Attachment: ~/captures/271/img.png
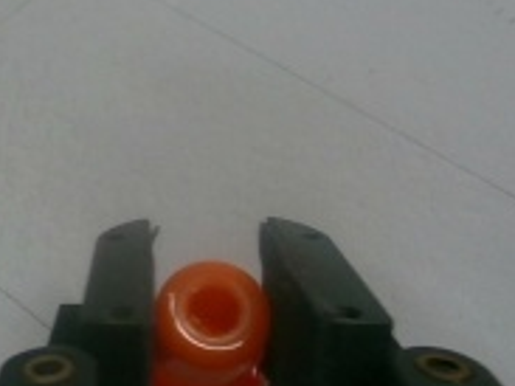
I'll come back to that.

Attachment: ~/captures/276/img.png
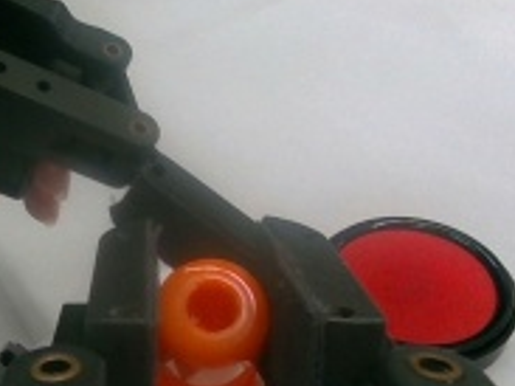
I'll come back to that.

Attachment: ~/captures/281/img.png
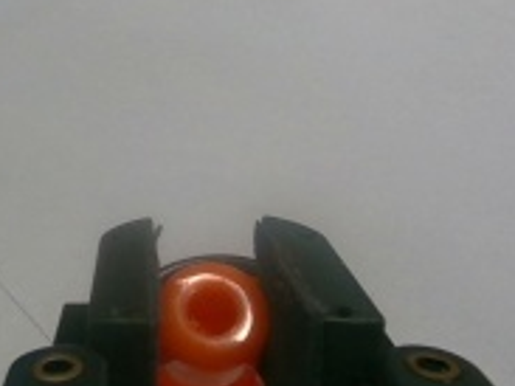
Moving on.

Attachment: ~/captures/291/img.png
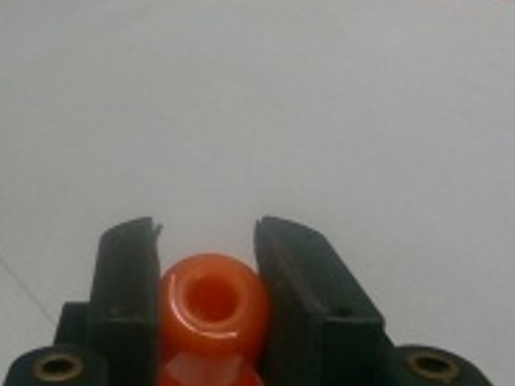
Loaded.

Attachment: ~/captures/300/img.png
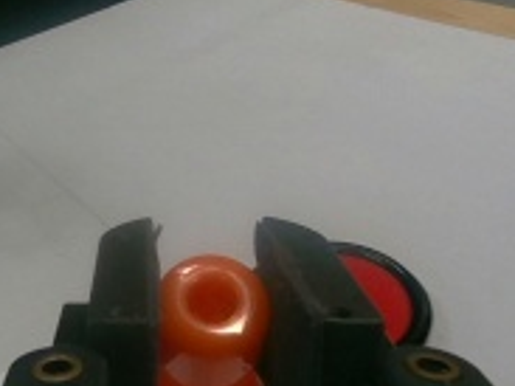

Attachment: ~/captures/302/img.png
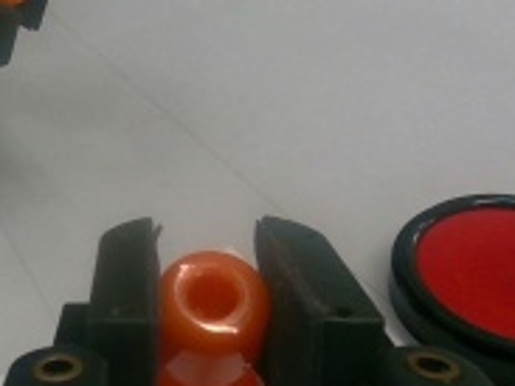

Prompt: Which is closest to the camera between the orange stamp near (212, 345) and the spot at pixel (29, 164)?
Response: the orange stamp near (212, 345)

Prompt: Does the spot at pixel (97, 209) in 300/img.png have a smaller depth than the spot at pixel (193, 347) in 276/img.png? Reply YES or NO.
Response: NO

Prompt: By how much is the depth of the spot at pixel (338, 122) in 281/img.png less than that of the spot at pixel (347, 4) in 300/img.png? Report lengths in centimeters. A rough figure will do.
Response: 25 cm

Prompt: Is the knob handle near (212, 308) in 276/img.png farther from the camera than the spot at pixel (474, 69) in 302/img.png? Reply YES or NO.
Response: NO

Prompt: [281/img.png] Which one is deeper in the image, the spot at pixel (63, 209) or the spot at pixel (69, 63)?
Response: the spot at pixel (69, 63)

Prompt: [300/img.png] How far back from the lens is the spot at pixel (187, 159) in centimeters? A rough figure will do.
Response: 34 cm

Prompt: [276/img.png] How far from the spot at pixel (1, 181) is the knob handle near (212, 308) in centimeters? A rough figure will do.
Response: 8 cm

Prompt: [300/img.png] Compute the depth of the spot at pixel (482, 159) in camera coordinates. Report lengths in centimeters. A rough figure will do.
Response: 32 cm

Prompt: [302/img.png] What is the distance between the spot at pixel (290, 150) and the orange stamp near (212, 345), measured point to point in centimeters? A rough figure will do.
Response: 19 cm

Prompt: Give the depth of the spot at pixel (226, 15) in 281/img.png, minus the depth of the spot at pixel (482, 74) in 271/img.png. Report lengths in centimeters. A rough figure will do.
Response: 15 cm

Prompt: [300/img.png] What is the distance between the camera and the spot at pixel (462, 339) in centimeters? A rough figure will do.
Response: 23 cm

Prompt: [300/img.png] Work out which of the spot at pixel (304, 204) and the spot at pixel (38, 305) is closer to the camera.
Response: the spot at pixel (38, 305)

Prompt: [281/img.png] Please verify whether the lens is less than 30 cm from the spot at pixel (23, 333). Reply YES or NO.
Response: YES

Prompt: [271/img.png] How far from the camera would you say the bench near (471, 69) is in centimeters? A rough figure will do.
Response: 18 cm

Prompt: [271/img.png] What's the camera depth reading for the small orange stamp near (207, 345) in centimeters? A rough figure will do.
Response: 9 cm

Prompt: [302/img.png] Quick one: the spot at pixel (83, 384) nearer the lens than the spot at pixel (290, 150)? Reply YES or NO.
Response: YES

